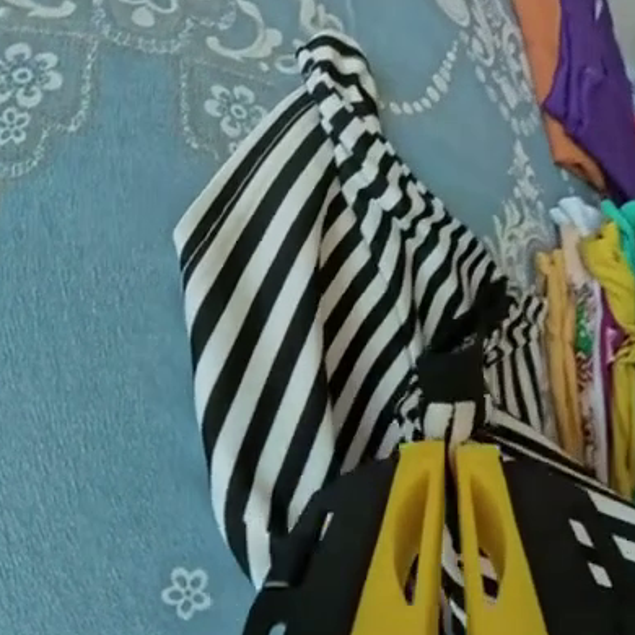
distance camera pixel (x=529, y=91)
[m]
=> 0.733
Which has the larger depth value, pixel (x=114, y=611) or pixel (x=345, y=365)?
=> pixel (x=345, y=365)
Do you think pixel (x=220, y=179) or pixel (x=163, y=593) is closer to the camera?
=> pixel (x=163, y=593)
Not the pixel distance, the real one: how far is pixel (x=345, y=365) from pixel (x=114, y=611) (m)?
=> 0.237
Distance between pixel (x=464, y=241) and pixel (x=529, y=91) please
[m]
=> 0.467
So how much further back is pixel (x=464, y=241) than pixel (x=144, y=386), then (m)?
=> 0.206
